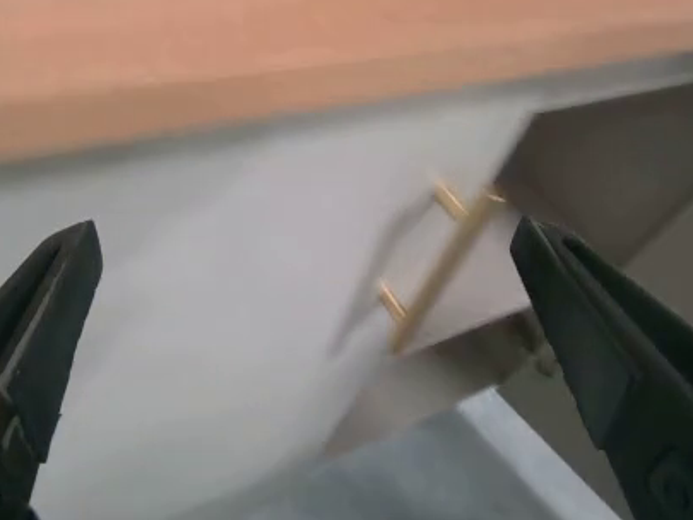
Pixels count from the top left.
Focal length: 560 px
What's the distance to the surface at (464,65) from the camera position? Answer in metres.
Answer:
About 0.20 metres
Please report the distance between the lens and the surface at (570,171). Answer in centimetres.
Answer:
About 77 centimetres
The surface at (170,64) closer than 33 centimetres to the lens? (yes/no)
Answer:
Yes
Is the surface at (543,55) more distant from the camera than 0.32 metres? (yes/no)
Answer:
No
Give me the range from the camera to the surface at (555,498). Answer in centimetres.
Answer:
About 99 centimetres
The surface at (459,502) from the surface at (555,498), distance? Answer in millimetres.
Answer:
About 183 millimetres
